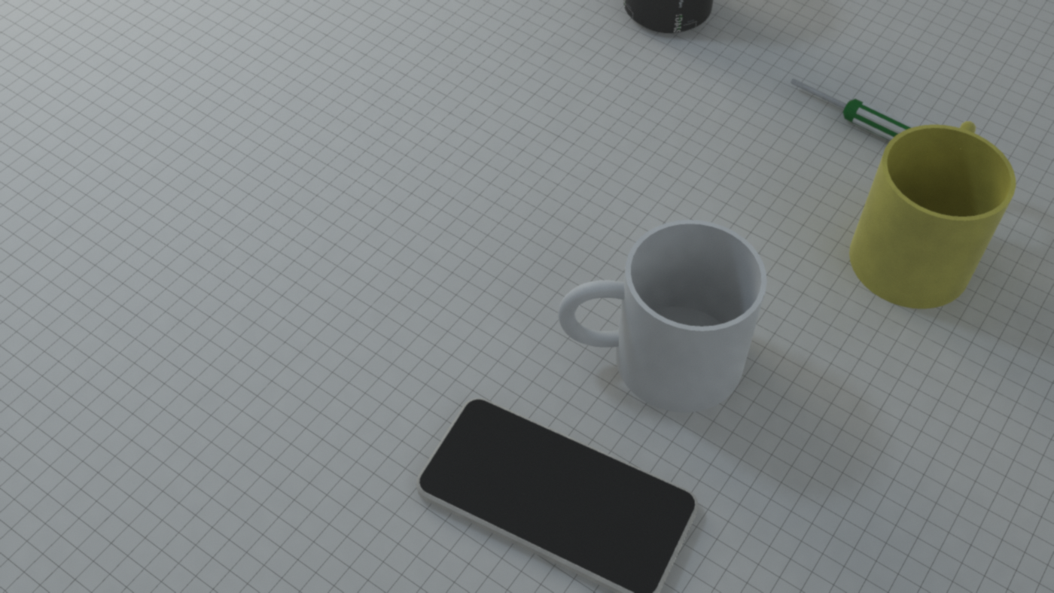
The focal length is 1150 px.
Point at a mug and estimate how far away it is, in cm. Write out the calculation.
Pixel: (919, 238)
Edge pixels: (885, 300), (973, 123)
Span in the image = √((973 - 885)² + (300 - 123)²) = 198 px
Actual span ≈ 12.4 cm
Depth = focal length × actual span / span in the image = 1150 × 12.4 / 198 = 72.0 cm
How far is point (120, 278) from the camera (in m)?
0.747
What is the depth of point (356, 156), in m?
0.813
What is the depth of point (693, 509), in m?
0.641
